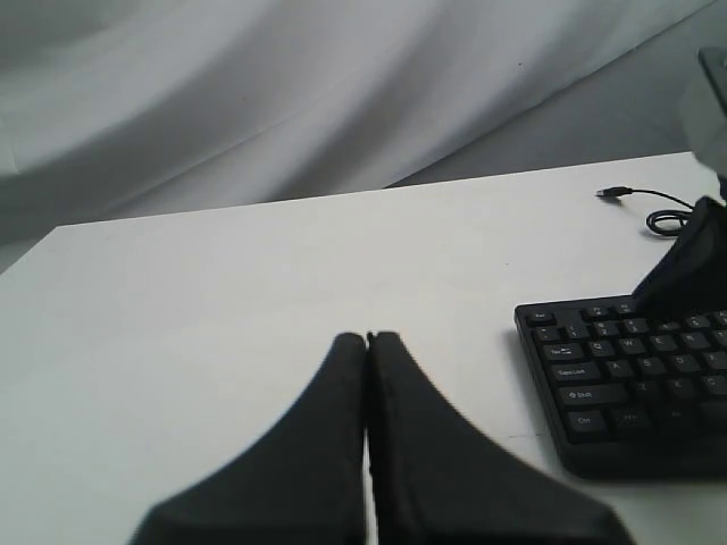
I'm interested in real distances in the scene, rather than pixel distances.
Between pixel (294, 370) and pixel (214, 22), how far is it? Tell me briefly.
Close to 64.3 cm.
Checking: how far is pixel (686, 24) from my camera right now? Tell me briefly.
93.5 cm from the camera.
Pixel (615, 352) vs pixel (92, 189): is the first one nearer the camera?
yes
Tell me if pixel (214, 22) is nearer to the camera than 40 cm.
no
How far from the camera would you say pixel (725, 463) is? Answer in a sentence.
Pixel (725, 463) sits about 28.8 cm away.
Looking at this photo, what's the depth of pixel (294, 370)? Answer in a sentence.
I'd estimate 41.6 cm.
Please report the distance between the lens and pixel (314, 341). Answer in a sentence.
It's about 44.5 cm away.
